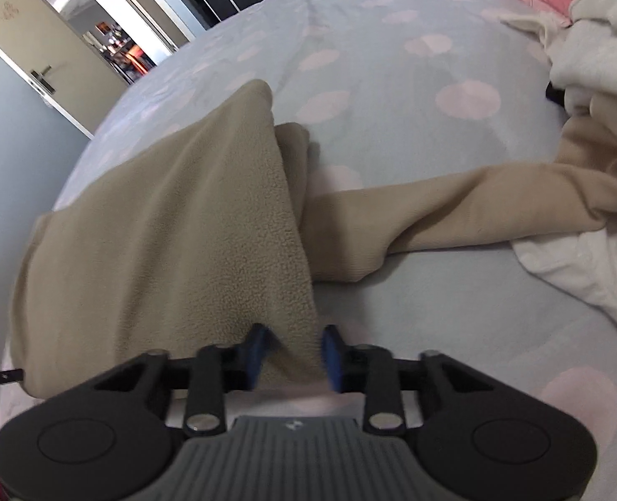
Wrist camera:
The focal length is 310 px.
the surface at 417,78 to the surface at 393,279 straight line: 257 mm.
z offset the surface at 141,104 from the surface at 338,75: 455 mm.
distance from the surface at 141,104 to the surface at 319,88: 769 mm.
